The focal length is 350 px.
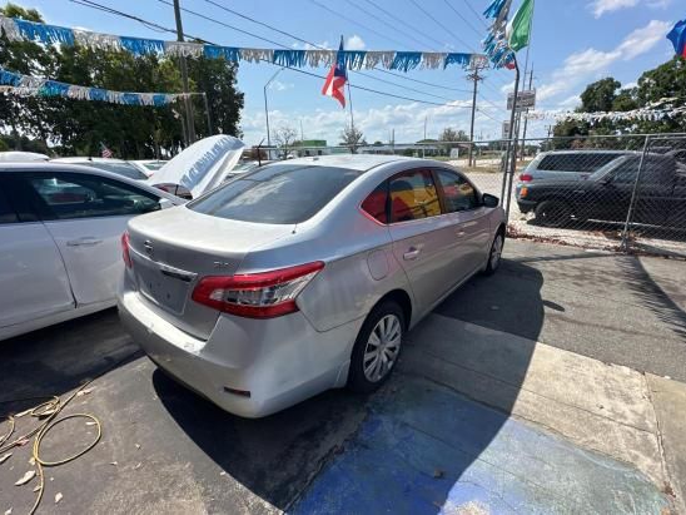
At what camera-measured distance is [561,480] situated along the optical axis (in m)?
1.84

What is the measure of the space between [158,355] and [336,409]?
3.86 ft

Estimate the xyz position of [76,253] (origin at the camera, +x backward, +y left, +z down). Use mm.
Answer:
(-3150, 2317, -33)

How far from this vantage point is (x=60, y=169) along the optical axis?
127 inches

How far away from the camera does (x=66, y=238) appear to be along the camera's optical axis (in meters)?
3.08

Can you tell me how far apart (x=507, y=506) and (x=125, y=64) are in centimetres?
3354

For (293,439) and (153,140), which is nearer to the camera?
(293,439)

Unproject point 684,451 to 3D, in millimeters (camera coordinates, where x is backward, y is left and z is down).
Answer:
(-2009, -2017, 1146)

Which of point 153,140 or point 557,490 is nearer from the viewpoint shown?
point 557,490

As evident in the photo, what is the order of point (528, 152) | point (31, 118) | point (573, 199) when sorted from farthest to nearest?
point (31, 118) > point (528, 152) > point (573, 199)

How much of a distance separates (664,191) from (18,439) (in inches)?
361

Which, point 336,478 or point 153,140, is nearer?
point 336,478

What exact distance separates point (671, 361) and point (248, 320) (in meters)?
3.51

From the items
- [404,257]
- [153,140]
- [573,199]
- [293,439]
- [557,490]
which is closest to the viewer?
[557,490]

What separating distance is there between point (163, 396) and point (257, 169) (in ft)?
6.38

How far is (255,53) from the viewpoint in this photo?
6794 mm

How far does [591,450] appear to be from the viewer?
6.66 ft

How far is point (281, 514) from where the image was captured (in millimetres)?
1706

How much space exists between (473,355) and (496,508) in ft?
4.56

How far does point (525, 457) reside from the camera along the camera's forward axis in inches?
78.1

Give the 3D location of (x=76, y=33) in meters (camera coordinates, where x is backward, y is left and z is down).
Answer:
(-5.83, 4.29, -3.62)

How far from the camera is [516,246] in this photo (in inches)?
256

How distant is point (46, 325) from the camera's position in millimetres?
3097
